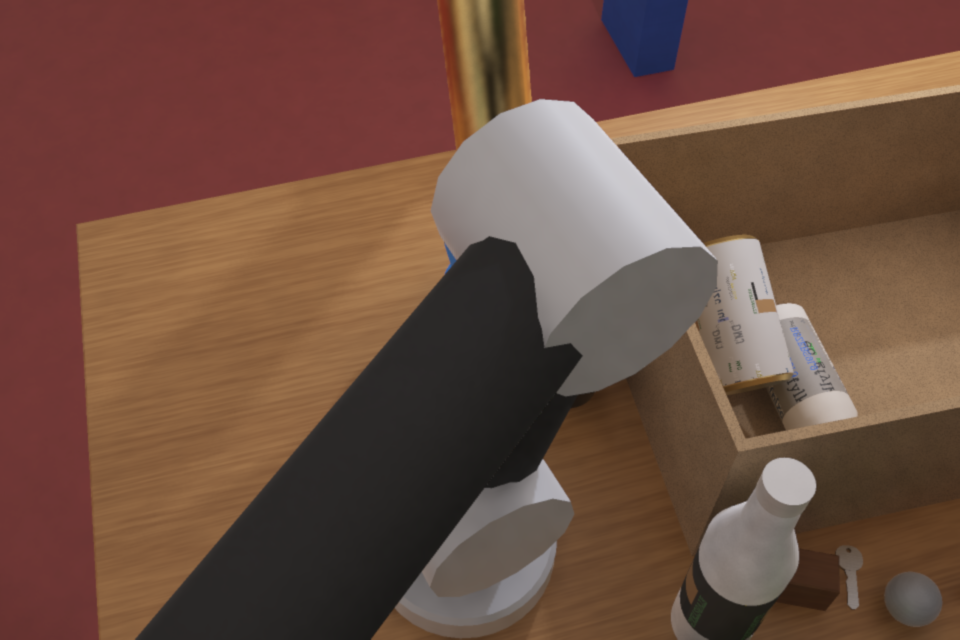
Question: The key at pixel (850, 569) is how far from the camera (centimetres)? Round it.
Answer: 77

Question: I want the depth gap: how far behind the can at pixel (743, 319) is the spot at pixel (824, 302) (centimetres)? Round it.
Answer: 14

Question: From where this photo was taken, how far away is the spot at pixel (613, 83) (centimetres)? Round it.
Answer: 220

Question: i need the depth for the spot at pixel (927, 239)
In centimetres, please. Round it.
Answer: 97

Question: please estimate depth for the ball at pixel (913, 599)
In centimetres, please. Round it.
Answer: 72

Question: Judging by depth only, is the bottle at pixel (745, 558) nearer to the viewer than the spot at pixel (627, 348)? Write 1 for yes and 0 for no.
Answer: 0

Question: The spot at pixel (487, 85) closer than 200 cm to the lens? Write 1 for yes and 0 for no.
Answer: 1

